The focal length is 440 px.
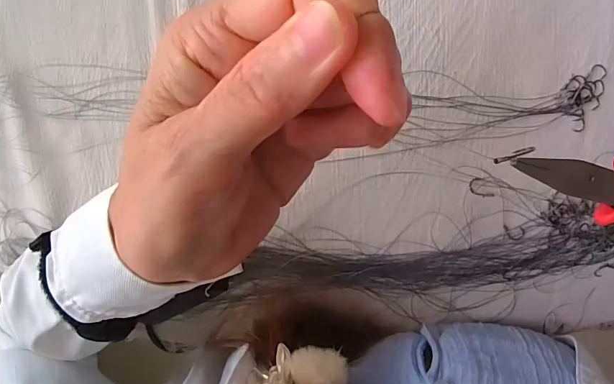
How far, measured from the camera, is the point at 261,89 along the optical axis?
0.09 meters

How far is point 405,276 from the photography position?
0.26 meters

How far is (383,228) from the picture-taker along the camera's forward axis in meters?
0.25

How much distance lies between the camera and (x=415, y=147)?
0.23 meters

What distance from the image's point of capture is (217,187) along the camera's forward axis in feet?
0.34

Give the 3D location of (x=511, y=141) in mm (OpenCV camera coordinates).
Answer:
(110, -26, 220)

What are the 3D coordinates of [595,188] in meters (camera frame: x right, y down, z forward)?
(0.093, 0.002, 0.122)

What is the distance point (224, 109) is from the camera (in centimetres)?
9.3

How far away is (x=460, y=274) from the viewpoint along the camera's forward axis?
0.25 metres

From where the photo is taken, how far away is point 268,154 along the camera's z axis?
0.14m

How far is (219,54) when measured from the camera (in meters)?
0.10
